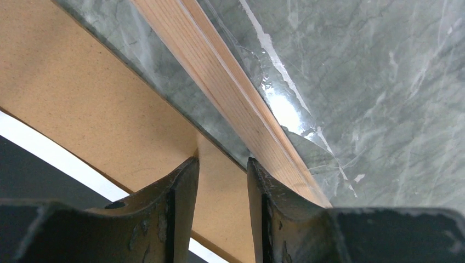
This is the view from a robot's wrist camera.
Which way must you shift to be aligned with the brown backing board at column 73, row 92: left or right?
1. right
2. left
2
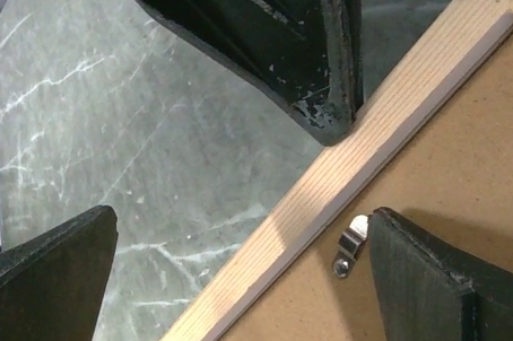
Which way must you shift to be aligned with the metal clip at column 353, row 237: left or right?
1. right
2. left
1
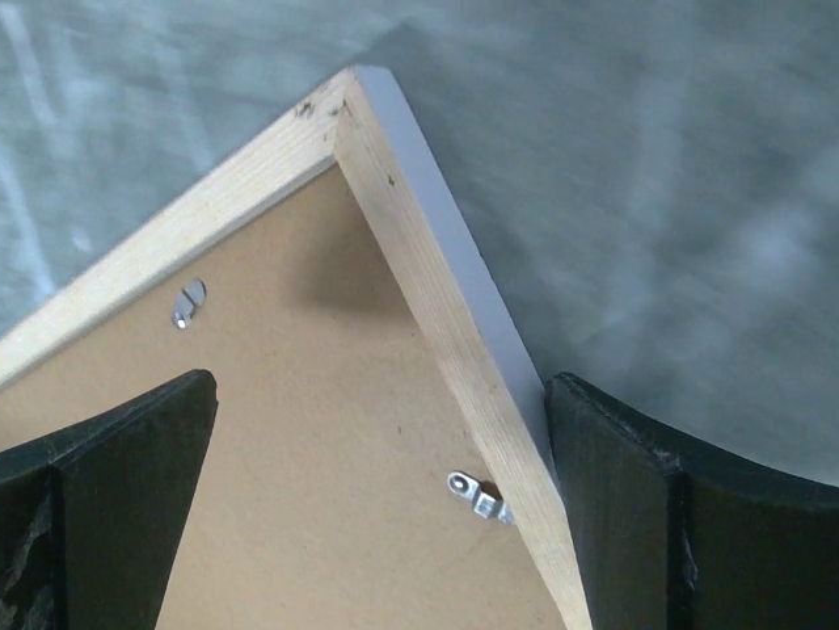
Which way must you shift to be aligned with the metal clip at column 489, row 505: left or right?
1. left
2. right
2
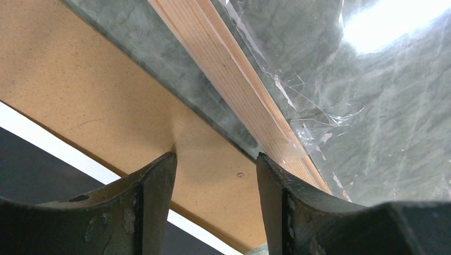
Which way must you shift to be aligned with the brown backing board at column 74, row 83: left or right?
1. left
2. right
1
